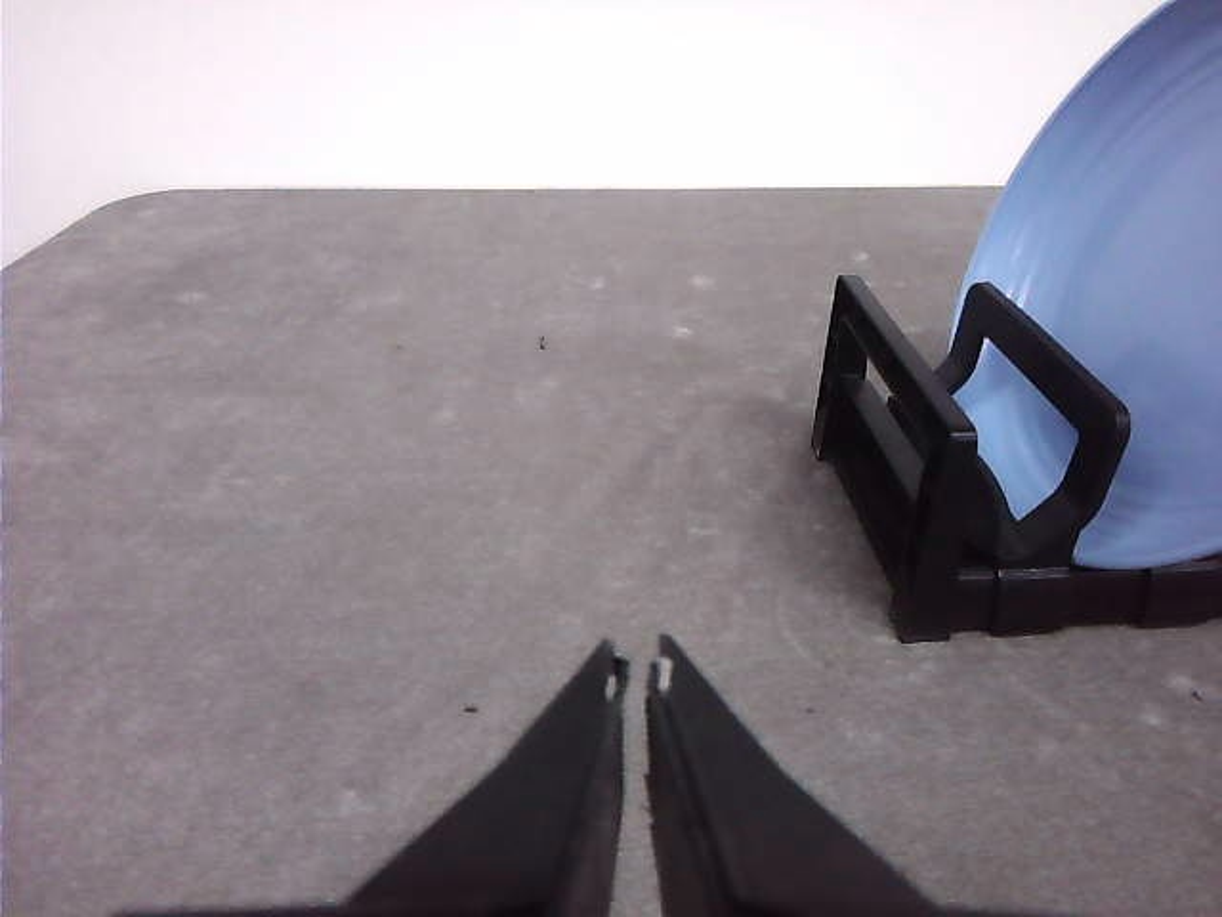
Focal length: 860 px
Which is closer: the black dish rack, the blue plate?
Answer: black dish rack
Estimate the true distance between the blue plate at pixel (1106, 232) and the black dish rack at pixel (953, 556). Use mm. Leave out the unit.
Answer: 157
